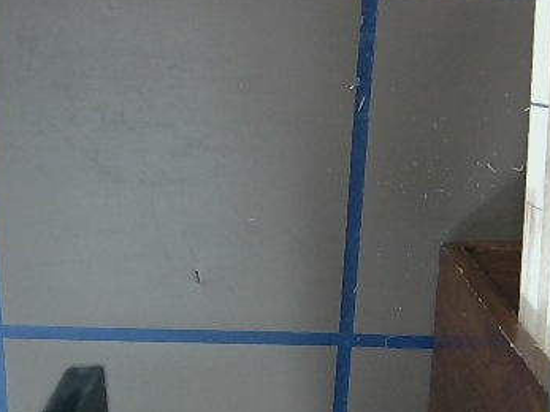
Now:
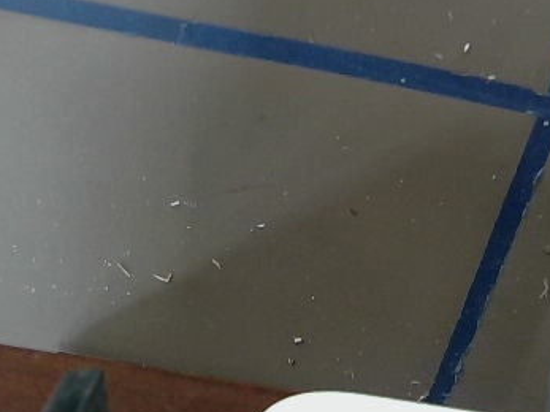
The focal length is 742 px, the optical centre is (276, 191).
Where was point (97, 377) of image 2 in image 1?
on the gripper
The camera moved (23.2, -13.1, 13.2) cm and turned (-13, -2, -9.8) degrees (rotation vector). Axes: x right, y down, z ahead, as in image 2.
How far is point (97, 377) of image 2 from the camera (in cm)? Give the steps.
Same point in image 1: it moves with the camera, so can't triangulate
Depth by eye ≈ 13.7 cm
